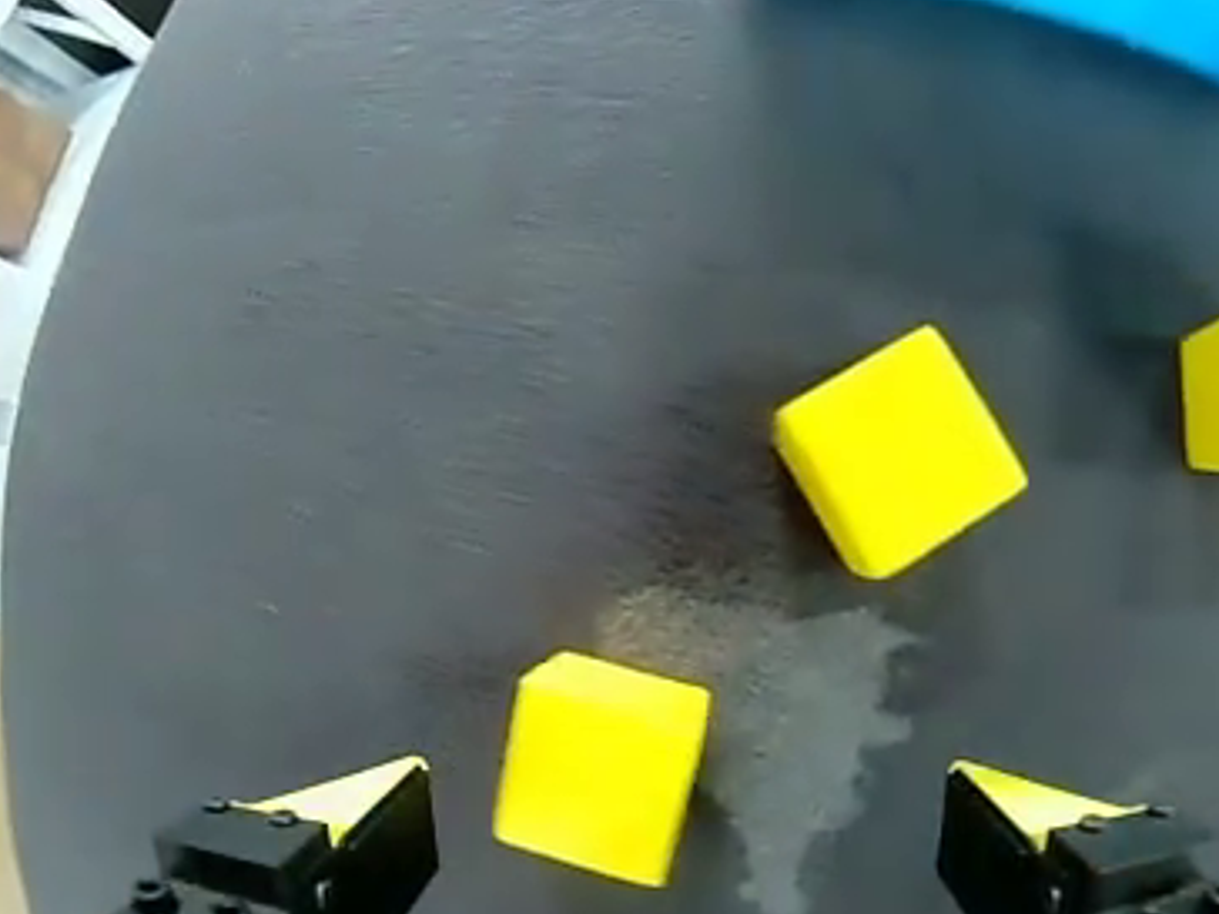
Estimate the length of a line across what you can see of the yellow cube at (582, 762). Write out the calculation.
Physical size ≈ 3.1 cm
Edges: (507, 742), (692, 792)
Size in pixels = √((692 - 507)² + (792 - 742)²) = 192 px
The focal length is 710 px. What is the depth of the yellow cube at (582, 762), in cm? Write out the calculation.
Distance = focal length · physical size / size in pixels = 710 · 3.1 / 192 = 11.5 cm
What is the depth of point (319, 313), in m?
0.15
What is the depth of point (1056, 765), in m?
0.13
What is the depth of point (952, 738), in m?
0.13
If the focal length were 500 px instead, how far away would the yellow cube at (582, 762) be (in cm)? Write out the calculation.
Distance = focal length · physical size / size in pixels = 500 · 3.1 / 192 = 8.1 cm
